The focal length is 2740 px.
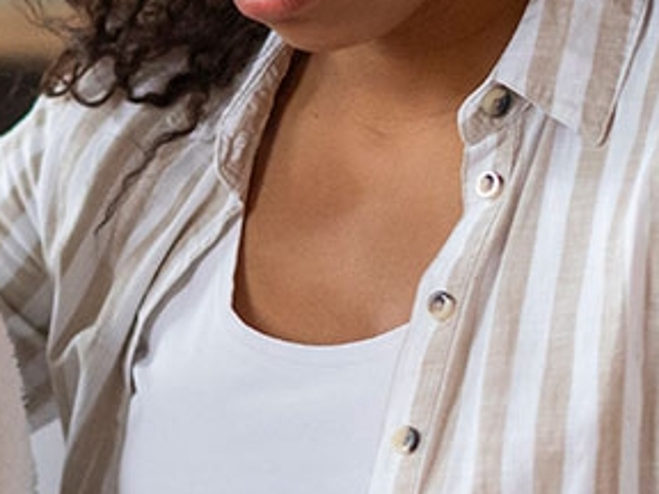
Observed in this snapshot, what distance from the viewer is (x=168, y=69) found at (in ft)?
5.19

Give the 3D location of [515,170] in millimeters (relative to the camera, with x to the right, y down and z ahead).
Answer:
(88, -37, 1354)

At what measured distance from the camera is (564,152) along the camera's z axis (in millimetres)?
1352

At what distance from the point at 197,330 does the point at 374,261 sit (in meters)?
0.11

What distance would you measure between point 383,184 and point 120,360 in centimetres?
19

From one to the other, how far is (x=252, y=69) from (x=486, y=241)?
0.24 m

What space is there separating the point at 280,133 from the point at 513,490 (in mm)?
298

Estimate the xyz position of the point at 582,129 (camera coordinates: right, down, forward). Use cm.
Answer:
(12, -6, 134)

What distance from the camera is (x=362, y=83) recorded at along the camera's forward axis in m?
1.48

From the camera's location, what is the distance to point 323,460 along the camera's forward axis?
137 centimetres

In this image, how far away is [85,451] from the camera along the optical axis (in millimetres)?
1537

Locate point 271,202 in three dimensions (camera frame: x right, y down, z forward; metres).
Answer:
(-0.03, -0.02, 1.48)

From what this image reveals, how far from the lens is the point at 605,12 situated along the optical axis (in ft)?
4.49

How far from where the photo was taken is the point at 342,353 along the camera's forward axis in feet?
4.51

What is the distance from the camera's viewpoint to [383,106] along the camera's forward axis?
4.78 ft

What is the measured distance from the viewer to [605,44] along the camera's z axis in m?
1.36
